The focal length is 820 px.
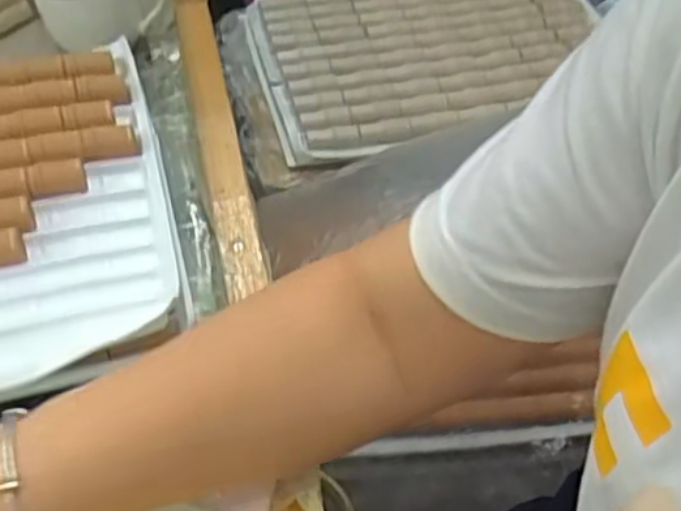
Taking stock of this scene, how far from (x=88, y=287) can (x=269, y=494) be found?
16.6 centimetres

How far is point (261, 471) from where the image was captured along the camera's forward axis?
1.222 ft

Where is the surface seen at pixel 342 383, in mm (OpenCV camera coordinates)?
(1, 59, 373)

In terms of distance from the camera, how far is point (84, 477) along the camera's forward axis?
0.337 meters

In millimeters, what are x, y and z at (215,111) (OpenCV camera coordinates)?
(-93, -109, 637)

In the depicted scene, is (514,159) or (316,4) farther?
(316,4)

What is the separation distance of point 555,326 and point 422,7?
836 millimetres

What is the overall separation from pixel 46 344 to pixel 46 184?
5.77 inches

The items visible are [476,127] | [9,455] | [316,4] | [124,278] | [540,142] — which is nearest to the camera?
[540,142]

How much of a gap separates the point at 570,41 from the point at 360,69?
0.896ft

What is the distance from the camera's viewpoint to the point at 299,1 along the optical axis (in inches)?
43.50

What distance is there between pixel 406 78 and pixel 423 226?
67.3 centimetres

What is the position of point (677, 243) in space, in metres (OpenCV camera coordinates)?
(0.103, -0.004, 0.244)

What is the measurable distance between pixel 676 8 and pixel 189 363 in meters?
0.233

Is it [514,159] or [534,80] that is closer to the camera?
[514,159]

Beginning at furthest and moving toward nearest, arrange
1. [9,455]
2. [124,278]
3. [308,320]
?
[124,278], [308,320], [9,455]

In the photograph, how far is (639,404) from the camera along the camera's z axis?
0.259m

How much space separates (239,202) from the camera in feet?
1.860

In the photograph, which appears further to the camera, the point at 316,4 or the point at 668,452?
the point at 316,4

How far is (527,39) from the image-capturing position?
1.030 metres

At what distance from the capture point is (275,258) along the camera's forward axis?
2.476 feet

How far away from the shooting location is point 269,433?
36.6 cm

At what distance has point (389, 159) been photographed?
0.842 meters
